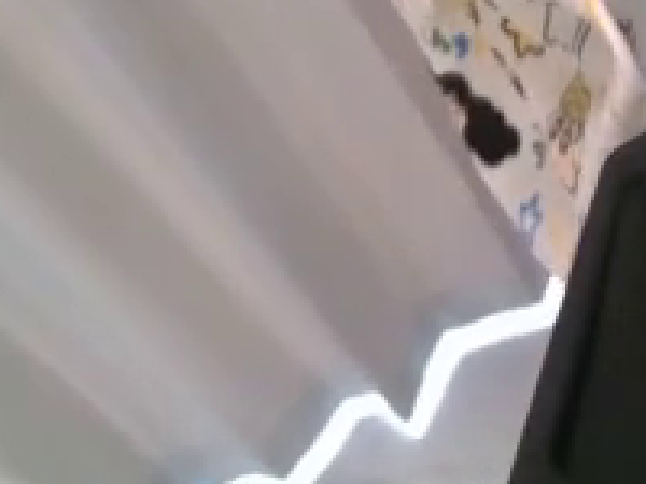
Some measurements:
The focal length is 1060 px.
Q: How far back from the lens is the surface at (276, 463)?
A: 150.5 centimetres from the camera.
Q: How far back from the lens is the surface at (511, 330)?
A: 145.7 centimetres from the camera.
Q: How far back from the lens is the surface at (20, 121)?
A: 115.6 centimetres from the camera.
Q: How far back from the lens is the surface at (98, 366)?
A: 134.7 centimetres from the camera.
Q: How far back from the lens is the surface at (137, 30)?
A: 115.8 centimetres from the camera.
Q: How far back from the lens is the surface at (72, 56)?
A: 114.2 centimetres from the camera.
